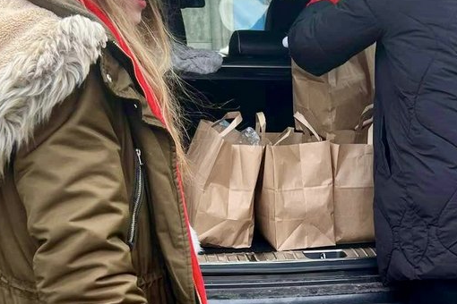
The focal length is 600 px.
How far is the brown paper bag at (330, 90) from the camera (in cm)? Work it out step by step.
Endpoints: (374, 45), (319, 135)
True size ≈ 37.8 cm
Size in pixels = √((374 − 319)² + (135 − 45)²) = 105 px
Distance = focal length × true size ÷ size in pixels = 600 × 37.8 ÷ 105 = 216.0 cm
